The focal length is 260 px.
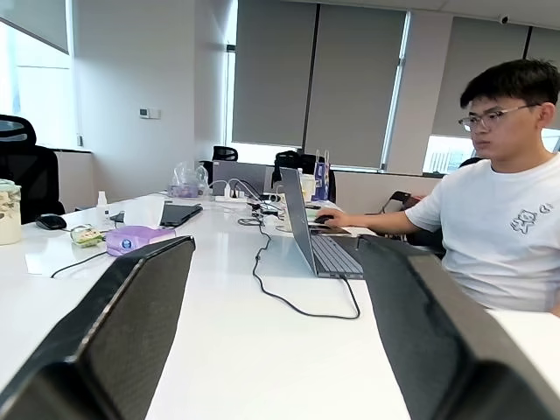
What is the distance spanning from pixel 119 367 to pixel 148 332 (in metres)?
0.01

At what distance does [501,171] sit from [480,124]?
0.17 metres

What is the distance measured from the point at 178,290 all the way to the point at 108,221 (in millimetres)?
951

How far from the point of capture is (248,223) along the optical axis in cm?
106.0

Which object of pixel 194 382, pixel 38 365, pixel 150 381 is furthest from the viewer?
pixel 194 382

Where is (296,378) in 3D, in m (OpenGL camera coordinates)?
(0.022, -0.189, -0.328)

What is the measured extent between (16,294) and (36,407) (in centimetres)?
58.2

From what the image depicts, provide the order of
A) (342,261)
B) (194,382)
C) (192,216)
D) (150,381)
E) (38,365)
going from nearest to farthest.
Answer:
(38,365)
(150,381)
(194,382)
(342,261)
(192,216)

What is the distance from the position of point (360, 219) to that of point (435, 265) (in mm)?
1161

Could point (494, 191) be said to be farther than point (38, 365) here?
Yes

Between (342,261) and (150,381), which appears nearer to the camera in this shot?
(150,381)

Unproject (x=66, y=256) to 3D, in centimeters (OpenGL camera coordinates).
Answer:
(-49.3, -7.4, -61.7)

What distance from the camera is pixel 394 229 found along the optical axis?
1.17m

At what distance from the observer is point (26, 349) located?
0.33 meters

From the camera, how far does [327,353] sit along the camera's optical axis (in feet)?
1.23

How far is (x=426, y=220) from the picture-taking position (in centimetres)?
112.0

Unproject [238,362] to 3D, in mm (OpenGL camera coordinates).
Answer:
(-52, -178, -345)

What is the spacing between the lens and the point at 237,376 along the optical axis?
32.4 centimetres

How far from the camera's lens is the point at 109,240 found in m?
0.64

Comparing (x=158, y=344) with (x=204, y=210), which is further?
(x=204, y=210)

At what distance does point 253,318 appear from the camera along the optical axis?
0.44 metres

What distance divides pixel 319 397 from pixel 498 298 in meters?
0.82

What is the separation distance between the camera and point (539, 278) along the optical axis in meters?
0.77
